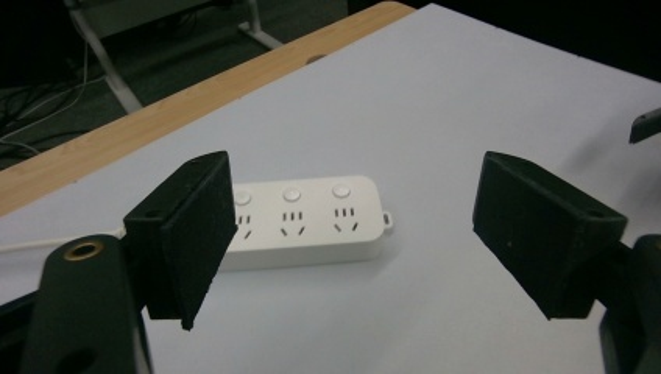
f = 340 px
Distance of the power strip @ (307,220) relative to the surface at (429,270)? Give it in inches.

4.3 inches

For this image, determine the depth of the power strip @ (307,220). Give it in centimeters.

27.4 centimeters

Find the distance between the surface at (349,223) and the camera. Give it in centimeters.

27.2 centimeters

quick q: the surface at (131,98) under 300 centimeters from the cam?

yes

